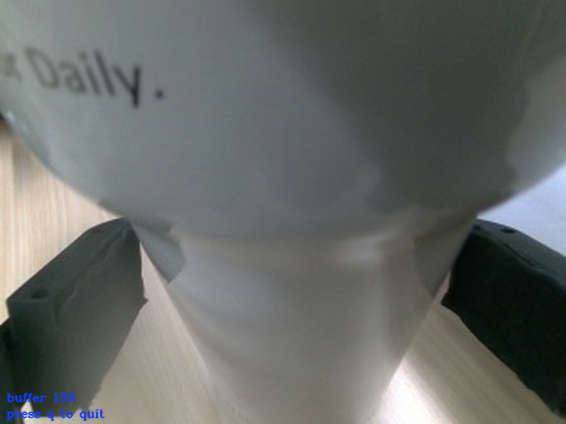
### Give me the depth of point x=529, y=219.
21.4 centimetres.

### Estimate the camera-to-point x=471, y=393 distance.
Close to 16.7 centimetres.

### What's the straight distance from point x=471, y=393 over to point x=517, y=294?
11.5 centimetres or so.

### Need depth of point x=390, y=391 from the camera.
Its depth is about 16.9 centimetres.

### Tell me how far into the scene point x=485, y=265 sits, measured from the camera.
8.2 centimetres.

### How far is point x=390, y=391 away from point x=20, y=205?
Roughly 26.2 centimetres in a straight line.

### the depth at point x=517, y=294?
It's roughly 7.6 centimetres from the lens.

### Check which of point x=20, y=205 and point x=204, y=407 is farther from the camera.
Looks like point x=20, y=205.

